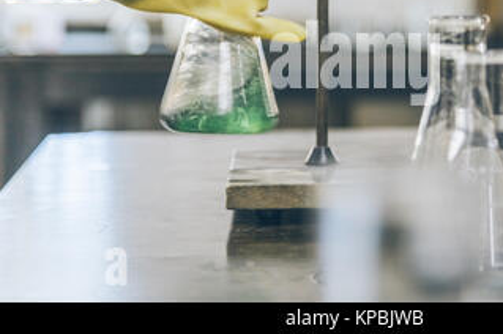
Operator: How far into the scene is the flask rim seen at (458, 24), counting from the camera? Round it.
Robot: 1.1 m
